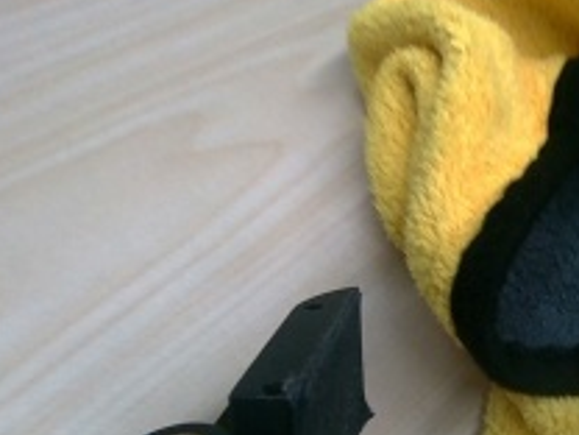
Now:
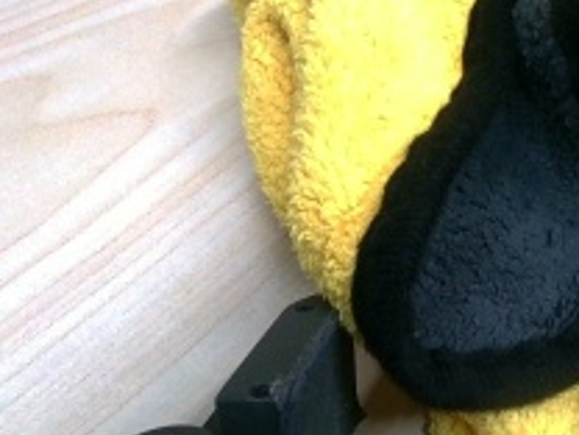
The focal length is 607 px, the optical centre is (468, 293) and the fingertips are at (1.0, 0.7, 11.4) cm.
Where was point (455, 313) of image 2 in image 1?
[526, 316]
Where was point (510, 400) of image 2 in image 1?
[567, 388]
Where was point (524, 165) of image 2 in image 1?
out of view
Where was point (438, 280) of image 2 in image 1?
[515, 288]
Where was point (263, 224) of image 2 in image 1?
[370, 238]
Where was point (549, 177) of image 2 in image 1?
out of view
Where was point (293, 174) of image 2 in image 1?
[416, 195]
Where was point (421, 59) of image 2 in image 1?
[516, 119]
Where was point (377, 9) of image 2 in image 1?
[490, 76]
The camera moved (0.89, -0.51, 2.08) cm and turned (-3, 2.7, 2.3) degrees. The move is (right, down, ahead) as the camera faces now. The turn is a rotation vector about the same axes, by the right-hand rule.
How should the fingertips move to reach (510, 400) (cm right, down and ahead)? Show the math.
Match in image 1: (567, 388)
Lens distortion: small
Without the rotation = (567, 388) rotated by (3, -2.7, -2.3) degrees = (540, 352)
Shift in y = 352 - 400 = -48 px
Pixels from centre = 352 - 293 = 59 px
Depth = (focal length · move down - pixels from centre · move ahead) / shift = (607 · (-0.51) - 59 · 2.08) / (-48) = (-309.57 - 122.72) / (-48) = -432.29 / (-48) = 9.0 cm
Right of the camera = (x - centre x) · depth / focal length = (510 - 468) · 9.0 / 607 = 0.6 cm
Down from the camera = (y - centre y) · depth / focal length = (400 - 293) · 9.0 / 607 = 1.6 cm
Offset = (right, down, depth) - fingertips = (0.6, 1.6, 9.0) - (1.0, 0.7, 11.4) = (-0.4, 0.9, -2.4) cm
Between the fingers? yes
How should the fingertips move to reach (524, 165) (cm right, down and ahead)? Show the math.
Match in image 1: out of view, so can't triangulate
Depth ≈ 9.6 cm
Right of the camera = (x - centre x) · depth / focal length = (524 - 468) · 9.6 / 607 = 0.9 cm
Down from the camera = (y - centre y) · depth / focal length = (165 - 293) · 9.6 / 607 = -2.0 cm
Offset = (right, down, depth) - fingertips = (0.9, -2.0, 9.6) - (1.0, 0.7, 11.4) = (-0.1, -2.7, -1.8) cm
Between the fingers? no
